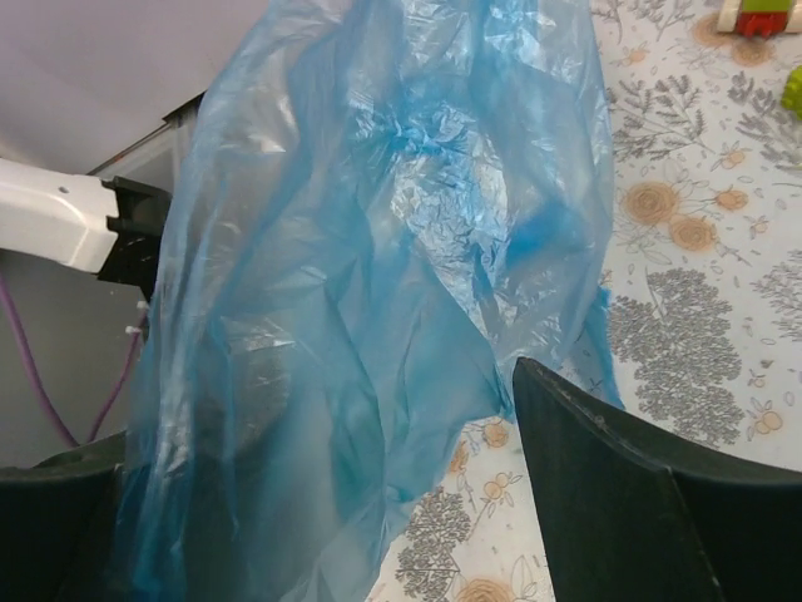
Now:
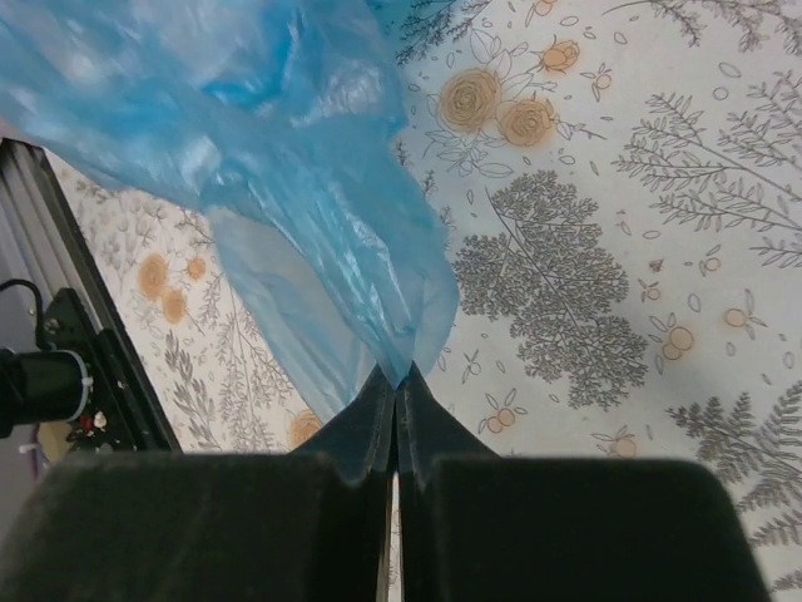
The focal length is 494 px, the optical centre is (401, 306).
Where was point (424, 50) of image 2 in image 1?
[624, 157]
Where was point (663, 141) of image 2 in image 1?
[794, 282]
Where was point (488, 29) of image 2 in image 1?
[681, 162]
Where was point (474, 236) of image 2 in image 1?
[625, 297]
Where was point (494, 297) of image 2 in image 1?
[628, 345]
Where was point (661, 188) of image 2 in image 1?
[784, 313]
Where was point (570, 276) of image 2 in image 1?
[696, 350]
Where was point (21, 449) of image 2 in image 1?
[128, 329]
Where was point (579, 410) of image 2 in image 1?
hidden
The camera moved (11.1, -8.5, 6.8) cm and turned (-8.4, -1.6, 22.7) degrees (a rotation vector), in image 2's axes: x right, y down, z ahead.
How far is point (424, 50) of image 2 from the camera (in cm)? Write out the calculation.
Match in image 1: (624, 157)
Lens distortion: small
With the camera's turn undone = (624, 157) rotated by (8.4, 1.6, -22.7) degrees = (561, -13)
Disparity in x = 561 - 424 = 137 px
Pixels from centre = 561 - 401 = 160 px
Depth = (focal length * move right - pixels from centre * move ahead) / disparity = (494 * 11.1 - 160 * 6.8) / 137 = (5483.4 - 1088) / 137 = 4395.4 / 137 = 32.1 cm
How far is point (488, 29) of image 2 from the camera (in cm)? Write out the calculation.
Match in image 1: (681, 162)
Lens distortion: small
With the camera's turn undone = (681, 162) rotated by (8.4, 1.6, -22.7) degrees = (621, -33)
Disparity in x = 621 - 488 = 133 px
Pixels from centre = 621 - 401 = 220 px
Depth = (focal length * move right - pixels from centre * move ahead) / disparity = (494 * 11.1 - 220 * 6.8) / 133 = (5483.4 - 1496) / 133 = 3987.4 / 133 = 30.0 cm
